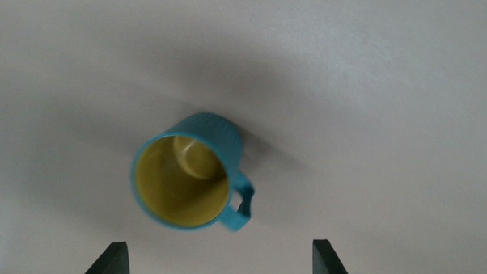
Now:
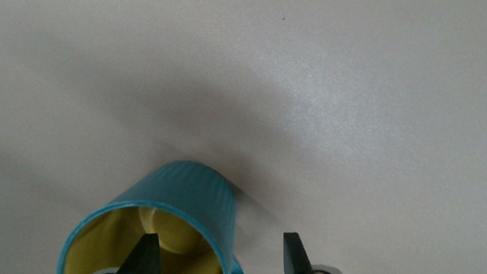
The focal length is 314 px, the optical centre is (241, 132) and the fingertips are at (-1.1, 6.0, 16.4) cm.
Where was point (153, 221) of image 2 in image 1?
[185, 155]
